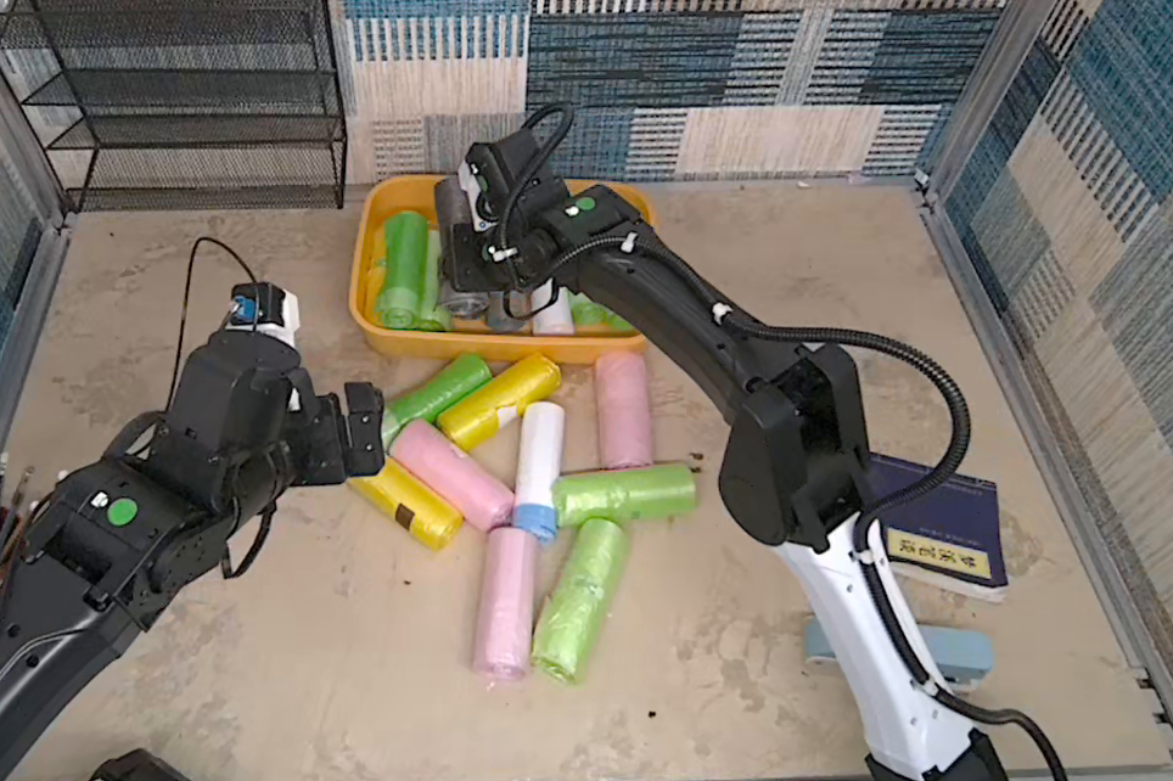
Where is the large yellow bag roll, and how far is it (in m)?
(374, 268), 1.094 m
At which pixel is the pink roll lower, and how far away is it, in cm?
(508, 555), 89.1 cm
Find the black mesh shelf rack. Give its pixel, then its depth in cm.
(166, 61), 111.3 cm
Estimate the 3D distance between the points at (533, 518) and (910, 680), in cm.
35.9
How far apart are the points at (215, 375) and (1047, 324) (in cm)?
97.2
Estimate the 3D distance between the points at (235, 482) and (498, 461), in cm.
45.6
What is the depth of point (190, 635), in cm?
86.9
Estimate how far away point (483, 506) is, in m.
0.908
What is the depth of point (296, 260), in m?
1.169
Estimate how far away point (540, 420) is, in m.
0.978
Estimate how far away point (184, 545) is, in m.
0.491
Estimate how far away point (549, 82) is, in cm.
115.1
